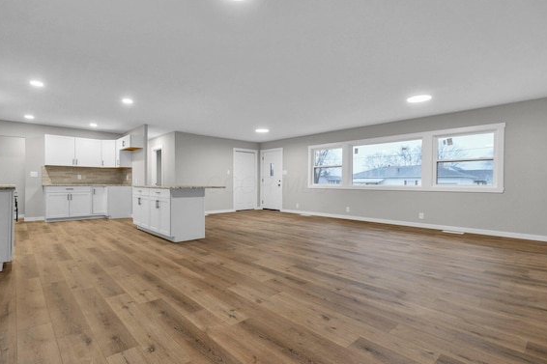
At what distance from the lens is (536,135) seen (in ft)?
15.2

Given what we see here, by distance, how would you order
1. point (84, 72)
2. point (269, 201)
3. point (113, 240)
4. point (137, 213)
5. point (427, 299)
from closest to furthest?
point (427, 299) → point (84, 72) → point (113, 240) → point (137, 213) → point (269, 201)

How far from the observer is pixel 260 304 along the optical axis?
2067mm

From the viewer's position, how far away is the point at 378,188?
6.53m

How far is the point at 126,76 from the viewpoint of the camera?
12.0 feet

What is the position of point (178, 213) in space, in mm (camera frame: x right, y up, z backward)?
(-1516, -506, -4215)

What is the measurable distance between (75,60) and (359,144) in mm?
5948

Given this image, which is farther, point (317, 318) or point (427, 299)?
point (427, 299)

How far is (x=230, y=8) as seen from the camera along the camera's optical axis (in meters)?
2.25

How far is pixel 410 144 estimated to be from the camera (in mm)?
6162

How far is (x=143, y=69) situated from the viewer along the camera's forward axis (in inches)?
134

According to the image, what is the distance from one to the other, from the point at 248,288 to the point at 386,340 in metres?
1.17

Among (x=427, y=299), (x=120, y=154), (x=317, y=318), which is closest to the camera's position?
(x=317, y=318)

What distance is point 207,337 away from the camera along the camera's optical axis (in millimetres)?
1613

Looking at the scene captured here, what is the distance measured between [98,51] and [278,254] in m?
3.19

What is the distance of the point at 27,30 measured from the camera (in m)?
2.52

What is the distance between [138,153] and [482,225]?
25.9 feet

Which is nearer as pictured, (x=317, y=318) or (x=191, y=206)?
(x=317, y=318)

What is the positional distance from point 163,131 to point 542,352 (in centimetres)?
805

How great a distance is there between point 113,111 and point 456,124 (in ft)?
22.6

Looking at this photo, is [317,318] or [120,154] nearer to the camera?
[317,318]

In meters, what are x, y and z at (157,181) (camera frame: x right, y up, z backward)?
(-3.91, 0.03, -8.89)

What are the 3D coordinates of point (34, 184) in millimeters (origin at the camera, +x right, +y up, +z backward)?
(-5864, -72, -6419)
